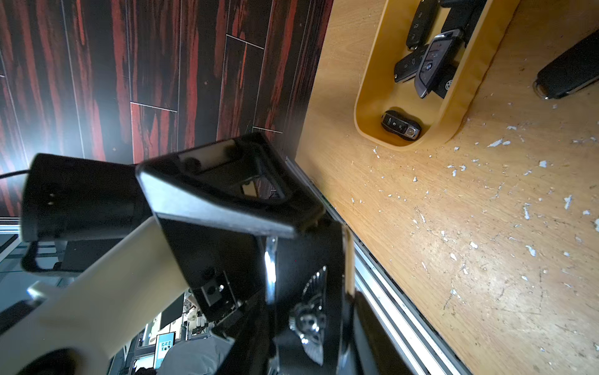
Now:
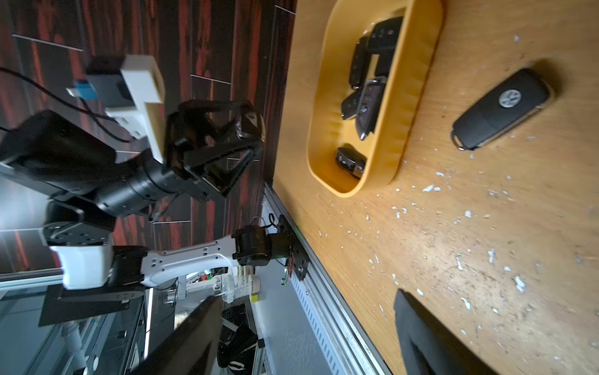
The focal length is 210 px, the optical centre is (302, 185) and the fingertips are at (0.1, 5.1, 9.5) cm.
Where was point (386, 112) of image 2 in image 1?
[468, 58]
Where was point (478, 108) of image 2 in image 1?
[577, 53]
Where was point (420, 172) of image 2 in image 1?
[486, 129]
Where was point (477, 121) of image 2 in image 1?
[574, 65]
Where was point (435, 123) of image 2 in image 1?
[511, 77]
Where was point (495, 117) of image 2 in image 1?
[596, 60]
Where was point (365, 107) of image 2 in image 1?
[429, 64]
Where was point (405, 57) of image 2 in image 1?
[495, 3]
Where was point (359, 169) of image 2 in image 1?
[412, 129]
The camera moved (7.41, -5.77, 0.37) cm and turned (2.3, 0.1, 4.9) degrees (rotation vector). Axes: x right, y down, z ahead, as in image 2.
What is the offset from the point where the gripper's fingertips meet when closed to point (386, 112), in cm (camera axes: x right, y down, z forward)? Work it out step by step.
Match in image 1: (468, 58)
Lens distortion: small
With the camera's turn undone = (468, 58) rotated by (-2.3, -0.1, -4.9) degrees = (453, 56)
Shift in x = 453 - 386 = 67 px
Pixels from centre = 453 - 302 = 151 px
Depth = (focal length * move right - pixels from centre * move ahead) / shift = (210 * 7.41 - 151 * 0.37) / 67 = (1556.1 - 55.87) / 67 = 1500.23 / 67 = 22.4 cm
Right of the camera ≈ 8.9 cm
Down from the camera ≈ -7.3 cm
From the fingertips = (right, down, depth) - fingertips = (8.9, -7.3, 22.4) - (0.1, 5.1, 9.5) = (8.8, -12.4, 12.9) cm
Is that point where the fingertips would close? no
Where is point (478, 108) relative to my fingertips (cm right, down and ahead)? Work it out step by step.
Match in image 1: (577, 53)
Lens distortion: small
With the camera's turn undone = (577, 53) rotated by (-2.3, -0.1, -4.9) degrees = (557, 43)
Shift in x = 557 - 478 = 79 px
Pixels from centre = 557 - 302 = 255 px
Depth = (focal length * move right - pixels from centre * move ahead) / shift = (210 * 7.41 - 255 * 0.37) / 79 = (1556.1 - 94.35) / 79 = 1461.75 / 79 = 18.5 cm
Right of the camera ≈ 15.5 cm
Down from the camera ≈ -6.4 cm
From the fingertips = (right, down, depth) - fingertips = (15.5, -6.4, 18.5) - (0.1, 5.1, 9.5) = (15.4, -11.5, 9.0) cm
Is that point where the fingertips would close? no
